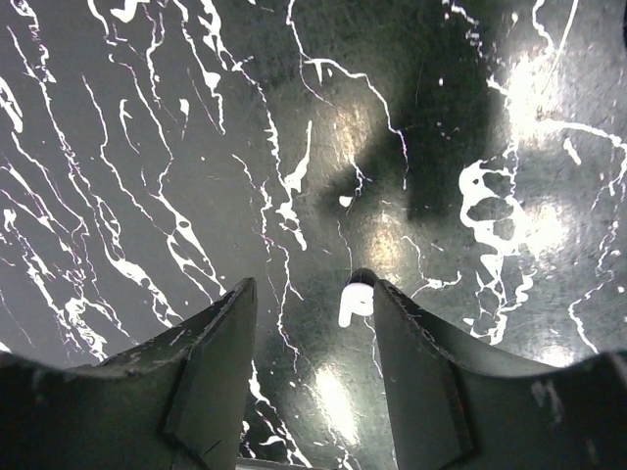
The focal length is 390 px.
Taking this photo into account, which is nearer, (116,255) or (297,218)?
(297,218)

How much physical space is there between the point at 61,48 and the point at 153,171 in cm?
7.5

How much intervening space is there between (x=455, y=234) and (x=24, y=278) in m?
0.318

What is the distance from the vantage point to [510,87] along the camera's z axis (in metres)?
0.138

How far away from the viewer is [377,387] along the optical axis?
0.223 meters

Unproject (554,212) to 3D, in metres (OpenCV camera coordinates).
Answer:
(0.094, -0.010, 0.151)

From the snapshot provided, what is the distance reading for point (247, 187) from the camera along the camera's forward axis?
193mm

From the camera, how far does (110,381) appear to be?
0.158 ft

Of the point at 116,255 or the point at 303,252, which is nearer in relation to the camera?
the point at 303,252

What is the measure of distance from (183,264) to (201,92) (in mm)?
103

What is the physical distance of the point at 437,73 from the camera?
144mm

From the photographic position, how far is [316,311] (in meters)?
0.213

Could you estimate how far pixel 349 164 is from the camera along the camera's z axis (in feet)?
0.559

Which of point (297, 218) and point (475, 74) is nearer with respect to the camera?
point (475, 74)

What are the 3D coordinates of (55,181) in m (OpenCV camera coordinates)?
(-0.164, -0.036, 0.238)

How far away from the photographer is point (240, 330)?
0.390 ft

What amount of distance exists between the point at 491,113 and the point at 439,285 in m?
0.080

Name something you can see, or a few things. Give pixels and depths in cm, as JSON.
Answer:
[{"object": "black marble table", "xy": [148, 117], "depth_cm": 19.5}]
